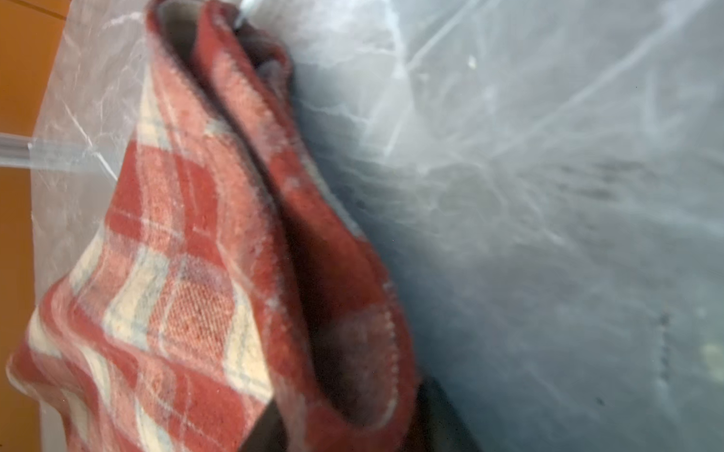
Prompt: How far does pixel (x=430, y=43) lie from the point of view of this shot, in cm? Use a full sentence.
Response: The z-distance from the camera to pixel (x=430, y=43) is 9.7 centimeters.

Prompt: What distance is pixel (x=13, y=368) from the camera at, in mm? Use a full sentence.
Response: Seen from the camera, pixel (x=13, y=368) lies at a depth of 308 millimeters.

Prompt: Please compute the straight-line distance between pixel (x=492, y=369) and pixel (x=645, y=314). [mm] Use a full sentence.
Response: The distance from pixel (x=492, y=369) to pixel (x=645, y=314) is 36 millimeters.

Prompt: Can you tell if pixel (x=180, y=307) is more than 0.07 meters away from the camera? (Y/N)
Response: Y.

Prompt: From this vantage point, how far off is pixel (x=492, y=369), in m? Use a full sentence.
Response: In camera coordinates, pixel (x=492, y=369) has a depth of 0.088 meters.

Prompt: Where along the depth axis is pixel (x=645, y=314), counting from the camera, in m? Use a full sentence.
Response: The distance from the camera to pixel (x=645, y=314) is 0.069 meters.

